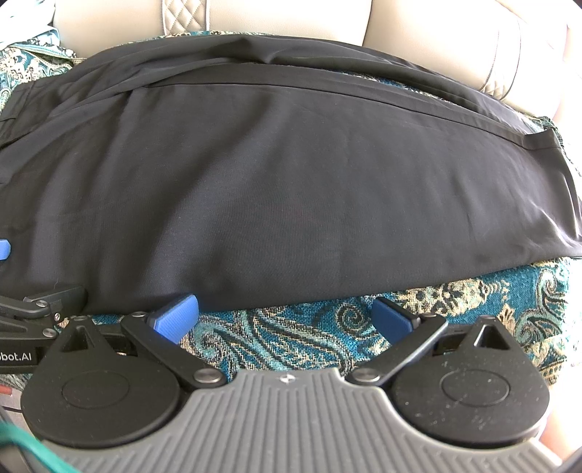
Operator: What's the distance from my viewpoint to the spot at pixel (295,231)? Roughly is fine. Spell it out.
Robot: twenty-one centimetres
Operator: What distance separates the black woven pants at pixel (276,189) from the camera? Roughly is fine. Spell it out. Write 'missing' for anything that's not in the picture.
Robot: twenty-two centimetres
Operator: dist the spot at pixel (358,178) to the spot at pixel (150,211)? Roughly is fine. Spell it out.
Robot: eighteen centimetres
